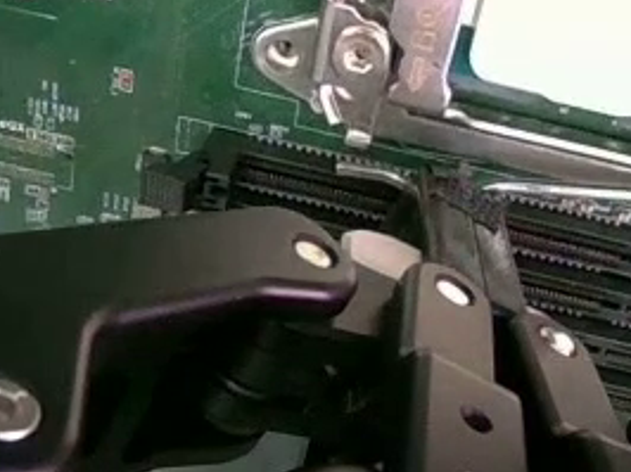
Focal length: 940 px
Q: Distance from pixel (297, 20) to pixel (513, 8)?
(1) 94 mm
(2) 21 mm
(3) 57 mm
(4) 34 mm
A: (4)
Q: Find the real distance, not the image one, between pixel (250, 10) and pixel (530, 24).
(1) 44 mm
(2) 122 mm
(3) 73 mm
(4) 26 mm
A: (1)
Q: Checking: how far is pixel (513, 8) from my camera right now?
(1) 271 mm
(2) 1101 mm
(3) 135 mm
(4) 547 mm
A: (3)
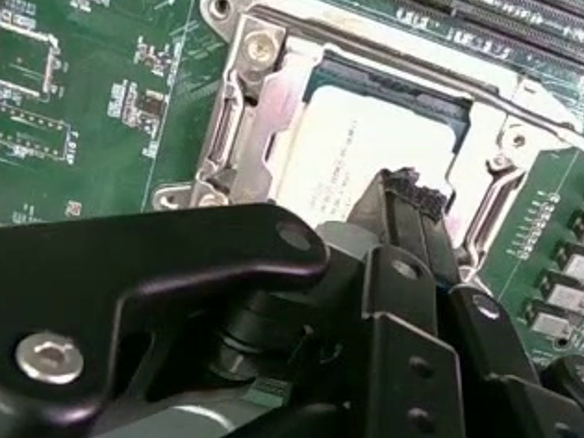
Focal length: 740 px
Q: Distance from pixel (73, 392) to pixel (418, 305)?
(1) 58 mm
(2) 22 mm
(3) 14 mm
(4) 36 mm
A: (1)
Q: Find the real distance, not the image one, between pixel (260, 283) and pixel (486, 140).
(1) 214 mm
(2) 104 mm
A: (2)
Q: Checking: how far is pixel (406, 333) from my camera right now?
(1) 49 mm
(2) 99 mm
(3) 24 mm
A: (2)
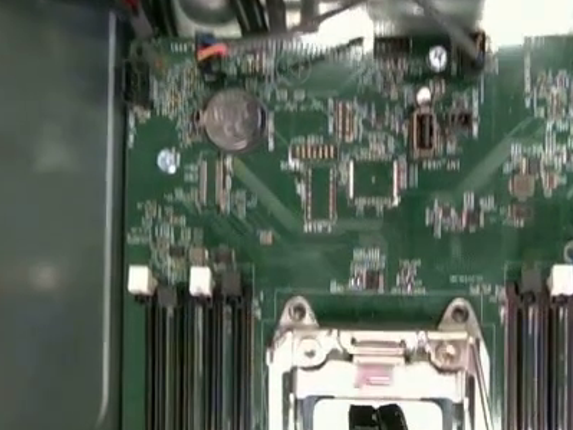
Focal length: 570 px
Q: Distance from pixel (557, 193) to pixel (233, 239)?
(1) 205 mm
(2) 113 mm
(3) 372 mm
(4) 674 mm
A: (2)
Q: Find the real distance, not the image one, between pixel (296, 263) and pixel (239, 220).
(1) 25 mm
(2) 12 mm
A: (1)
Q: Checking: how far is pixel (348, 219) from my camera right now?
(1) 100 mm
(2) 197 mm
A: (2)
